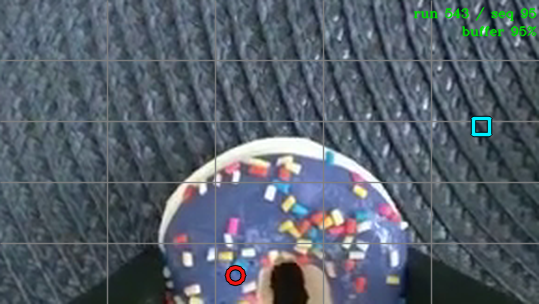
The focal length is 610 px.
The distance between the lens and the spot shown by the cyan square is 0.116 m.
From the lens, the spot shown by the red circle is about 0.094 m away.
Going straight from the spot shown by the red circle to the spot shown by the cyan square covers 0.055 m.
